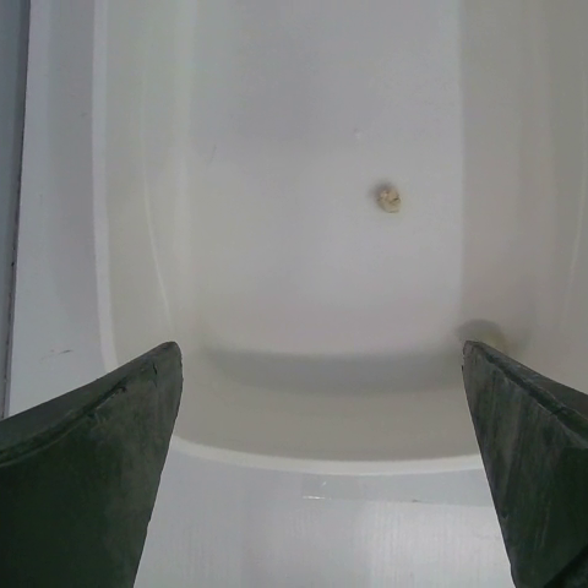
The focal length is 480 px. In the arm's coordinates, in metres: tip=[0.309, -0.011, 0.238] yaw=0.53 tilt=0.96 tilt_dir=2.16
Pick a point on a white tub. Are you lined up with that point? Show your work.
White tub: at (239, 135)
Where the gripper would land if it went straight down: (350, 340)
Error right in the picture: about -0.088 m
Error up in the picture: about 0.166 m
Picture right, in the arm's axes = (cos(yaw), sin(yaw)) = (cos(0.53), sin(0.53)) = (0.863, 0.506)
Picture up, in the arm's axes = (-sin(yaw), cos(yaw)) = (-0.506, 0.863)
Move = error right * picture right + error up * picture up = -0.088 * (0.863, 0.506) + 0.166 * (-0.506, 0.863) = (-0.160, 0.099) m
Target = tip + move = (0.309, -0.011) + (-0.160, 0.099) = (0.149, 0.088) m
Length of the move = sqrt((-0.160)^2 + 0.099^2) = 0.188 m
Lined up (within 0.02 m)? 0.188 >= 0.02, so no
